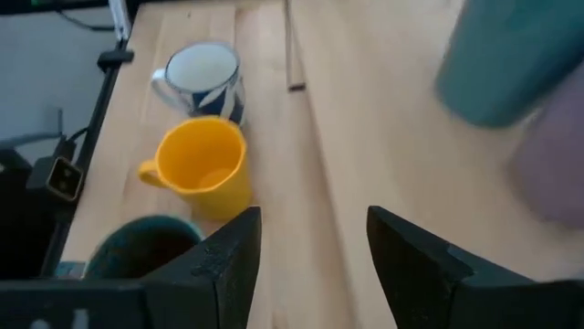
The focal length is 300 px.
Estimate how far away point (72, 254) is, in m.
0.343
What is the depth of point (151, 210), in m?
0.369
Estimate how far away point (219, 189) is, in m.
0.281
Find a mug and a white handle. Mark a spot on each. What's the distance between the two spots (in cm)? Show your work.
Mug: pixel (202, 76), depth ≈ 35.8 cm
White handle: pixel (183, 104), depth ≈ 34.8 cm
Difference across the image ≈ 4.1 cm
Depth difference = 35.8 - 34.8 = 1.0 cm
Straight-line distance = √(difference across the image² + depth difference²) = √(4.1² + 1.0²) = 4.2 cm
